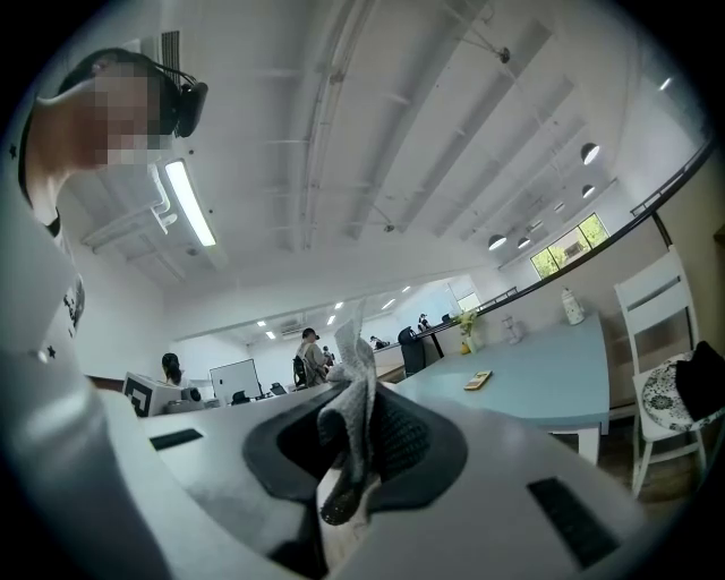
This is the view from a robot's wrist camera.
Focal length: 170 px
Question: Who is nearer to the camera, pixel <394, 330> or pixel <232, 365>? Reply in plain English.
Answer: Looks like pixel <232, 365>.

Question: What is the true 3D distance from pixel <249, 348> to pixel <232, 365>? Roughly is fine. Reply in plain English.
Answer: Somewhere around 2.1 m.

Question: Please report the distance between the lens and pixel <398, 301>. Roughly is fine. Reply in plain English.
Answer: It's 5.6 m away.

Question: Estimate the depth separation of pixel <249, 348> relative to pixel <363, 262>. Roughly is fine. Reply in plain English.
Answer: Looks like 1.4 m.

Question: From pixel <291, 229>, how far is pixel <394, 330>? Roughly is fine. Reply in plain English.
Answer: ~4.2 m

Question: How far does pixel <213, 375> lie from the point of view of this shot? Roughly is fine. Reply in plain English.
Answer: The camera is 2.9 m from pixel <213, 375>.

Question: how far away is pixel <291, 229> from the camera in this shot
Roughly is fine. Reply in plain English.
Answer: Close to 2.8 m.

